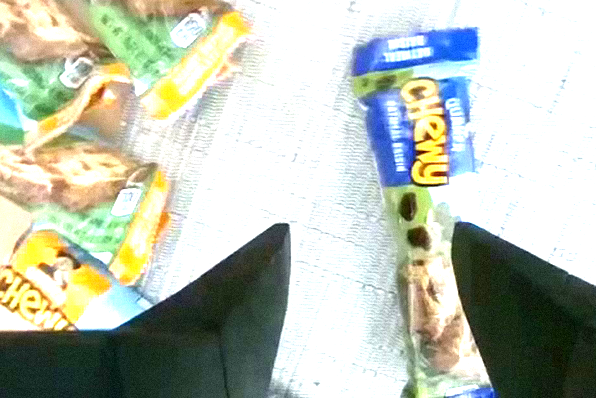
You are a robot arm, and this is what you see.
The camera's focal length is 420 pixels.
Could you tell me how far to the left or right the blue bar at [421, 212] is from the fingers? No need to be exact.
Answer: 0.02 meters right
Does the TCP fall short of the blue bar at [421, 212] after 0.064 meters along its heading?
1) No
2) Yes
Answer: 1
